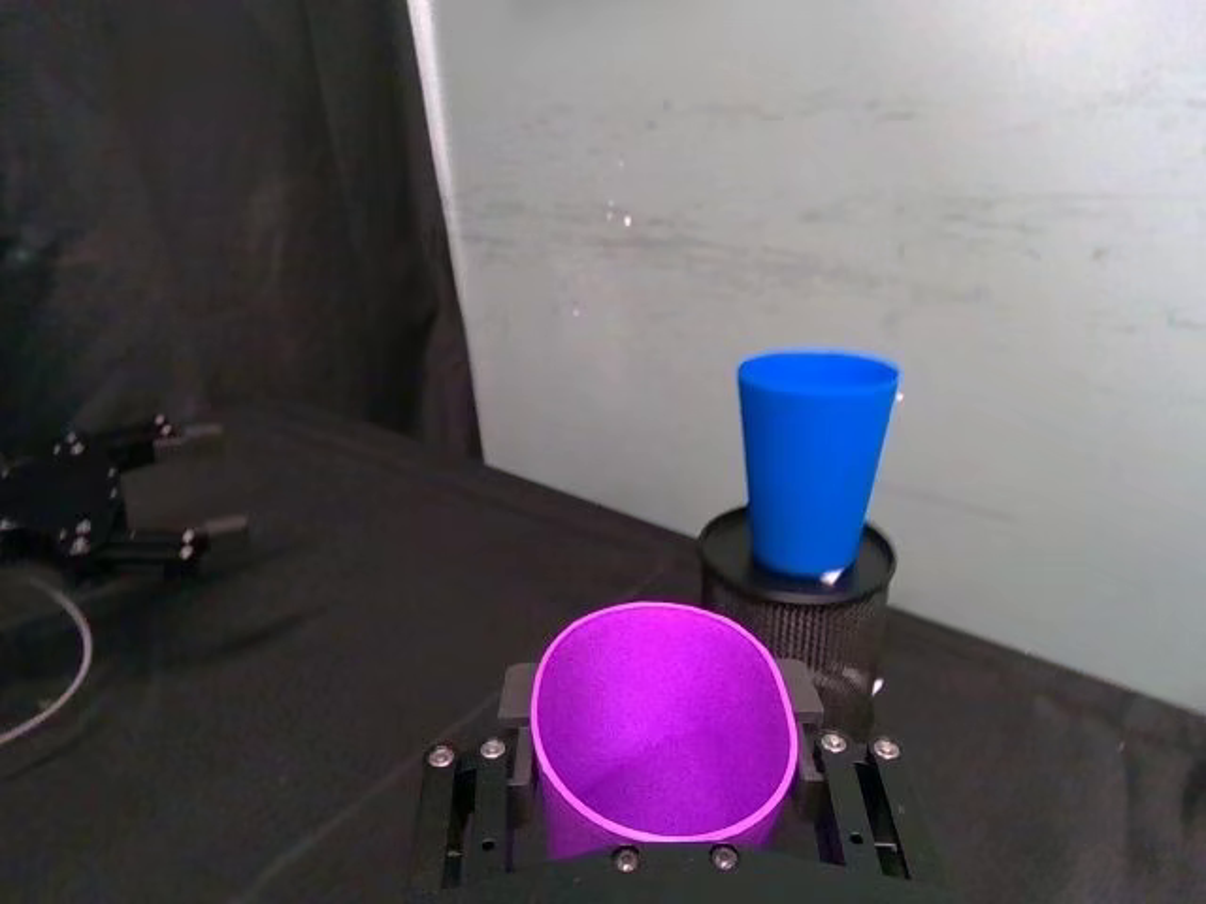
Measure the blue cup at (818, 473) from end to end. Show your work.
True span ≈ 9.7 cm
Edges: (818, 351), (818, 575)
Span in the image = 575 - 351 = 224 px
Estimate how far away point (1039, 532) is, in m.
0.641
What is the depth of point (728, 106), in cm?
70.7
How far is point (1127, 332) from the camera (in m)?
0.550
